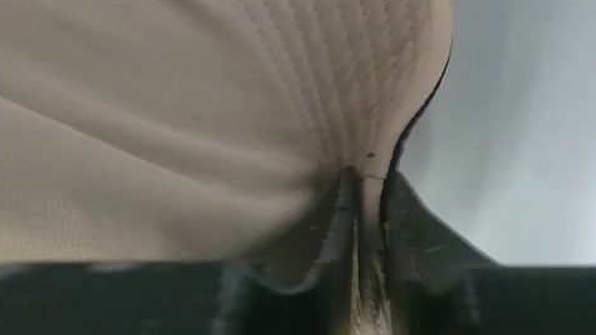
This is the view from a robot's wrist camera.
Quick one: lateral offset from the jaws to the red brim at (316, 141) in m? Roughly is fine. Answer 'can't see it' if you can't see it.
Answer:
can't see it
